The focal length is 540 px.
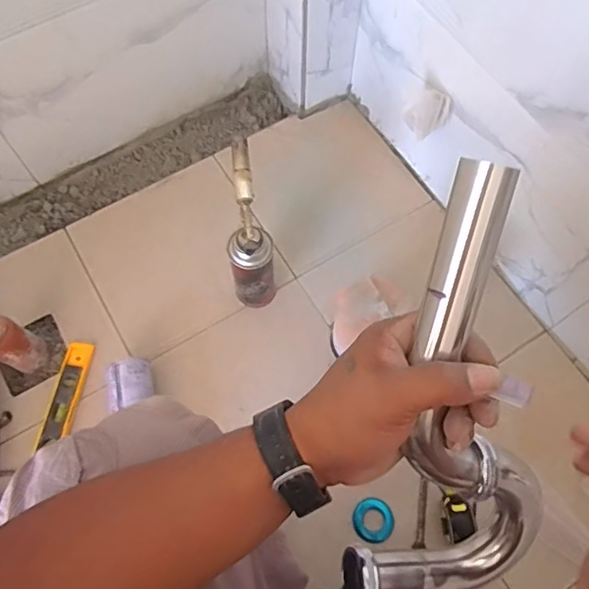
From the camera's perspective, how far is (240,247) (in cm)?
74.5

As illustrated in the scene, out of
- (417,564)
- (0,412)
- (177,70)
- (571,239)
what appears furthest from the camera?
(177,70)

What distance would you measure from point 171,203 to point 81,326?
0.877 feet

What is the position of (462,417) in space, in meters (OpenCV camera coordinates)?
(0.098, 0.072, 0.318)

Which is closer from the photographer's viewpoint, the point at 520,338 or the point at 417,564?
the point at 417,564

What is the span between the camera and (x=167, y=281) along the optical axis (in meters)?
0.93

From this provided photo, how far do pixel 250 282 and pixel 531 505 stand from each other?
53.0 centimetres

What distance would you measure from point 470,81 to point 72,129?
2.125 feet

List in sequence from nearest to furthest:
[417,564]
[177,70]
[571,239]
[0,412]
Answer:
[417,564] < [571,239] < [0,412] < [177,70]

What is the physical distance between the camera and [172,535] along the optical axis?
0.985 ft

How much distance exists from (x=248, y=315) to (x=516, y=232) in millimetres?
451

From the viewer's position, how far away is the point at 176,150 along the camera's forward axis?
107.2cm

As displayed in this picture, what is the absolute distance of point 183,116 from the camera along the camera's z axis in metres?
1.07

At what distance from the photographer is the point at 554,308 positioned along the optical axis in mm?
849

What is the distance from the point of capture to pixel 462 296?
302 mm

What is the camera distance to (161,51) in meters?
0.91

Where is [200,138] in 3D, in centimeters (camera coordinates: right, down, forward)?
(-18.6, -31.2, 108.2)

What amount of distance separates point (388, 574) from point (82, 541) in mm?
201

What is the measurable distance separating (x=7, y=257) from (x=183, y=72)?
1.499 ft

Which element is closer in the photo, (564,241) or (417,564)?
(417,564)

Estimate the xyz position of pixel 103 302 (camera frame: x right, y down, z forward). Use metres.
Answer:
(-0.323, 0.013, 0.920)

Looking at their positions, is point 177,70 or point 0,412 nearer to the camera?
point 0,412

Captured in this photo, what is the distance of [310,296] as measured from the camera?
36.45 inches
